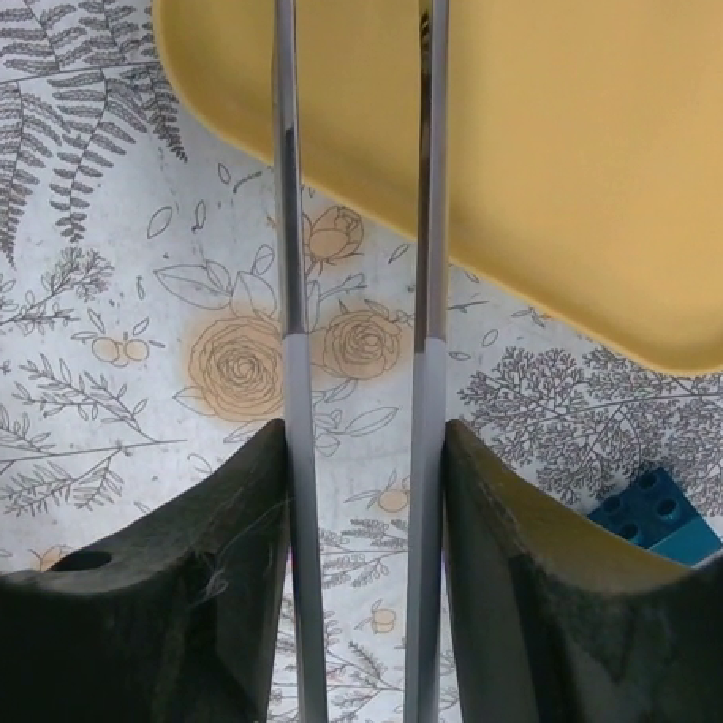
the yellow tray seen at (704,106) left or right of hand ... right
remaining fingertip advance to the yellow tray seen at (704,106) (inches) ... 4
